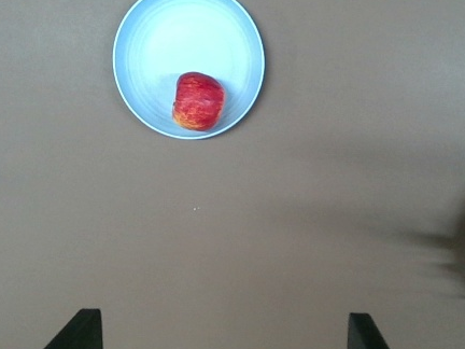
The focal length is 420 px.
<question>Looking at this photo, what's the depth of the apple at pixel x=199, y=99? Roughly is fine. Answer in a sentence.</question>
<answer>Along the camera's viewing axis, the apple at pixel x=199, y=99 is 0.50 m out.</answer>
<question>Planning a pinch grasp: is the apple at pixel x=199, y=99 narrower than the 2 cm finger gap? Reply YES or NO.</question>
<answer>NO</answer>
